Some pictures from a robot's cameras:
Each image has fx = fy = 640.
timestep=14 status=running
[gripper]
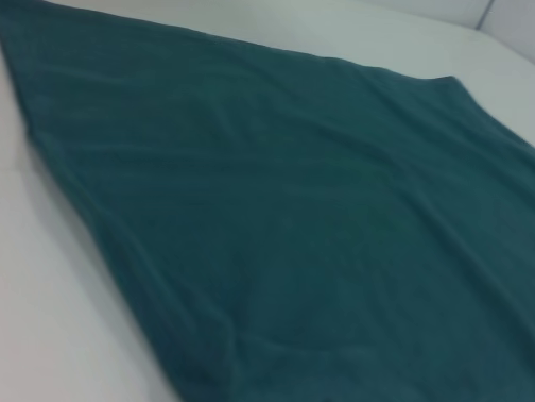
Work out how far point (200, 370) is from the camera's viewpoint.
26.1 cm

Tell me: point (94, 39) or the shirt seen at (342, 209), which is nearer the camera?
the shirt seen at (342, 209)

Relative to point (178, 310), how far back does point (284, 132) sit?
22.3 cm

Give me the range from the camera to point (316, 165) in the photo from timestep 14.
47.9 cm

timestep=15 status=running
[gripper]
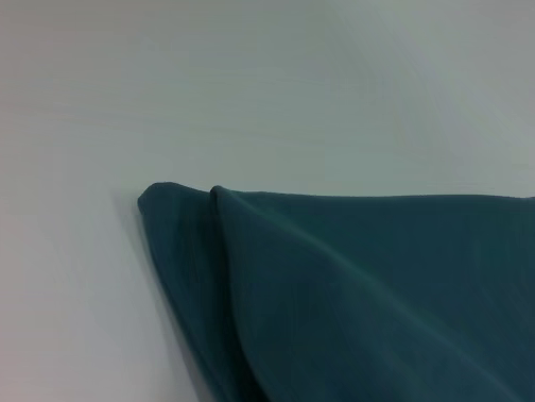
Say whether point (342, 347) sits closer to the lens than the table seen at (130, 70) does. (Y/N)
Y

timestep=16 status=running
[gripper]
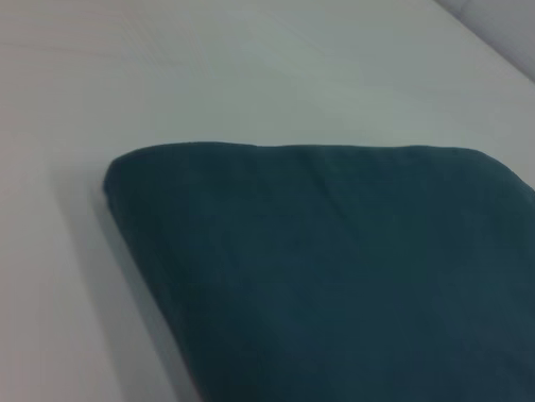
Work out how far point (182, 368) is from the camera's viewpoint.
23.5 cm

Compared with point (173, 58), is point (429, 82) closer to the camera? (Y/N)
N

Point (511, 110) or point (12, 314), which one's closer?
point (12, 314)

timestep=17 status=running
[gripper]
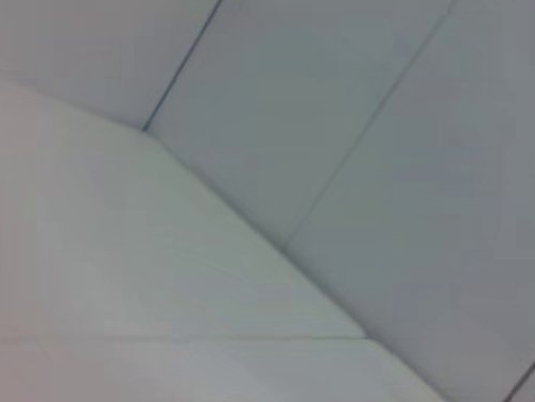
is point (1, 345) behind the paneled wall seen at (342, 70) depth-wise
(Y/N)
N

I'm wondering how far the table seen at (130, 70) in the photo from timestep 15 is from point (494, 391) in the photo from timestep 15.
28.1 cm

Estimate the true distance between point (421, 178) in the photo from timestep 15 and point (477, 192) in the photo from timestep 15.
4.4 cm

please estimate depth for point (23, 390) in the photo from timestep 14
23.4 cm

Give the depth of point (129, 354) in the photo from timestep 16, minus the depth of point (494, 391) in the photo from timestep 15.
-6.9 cm

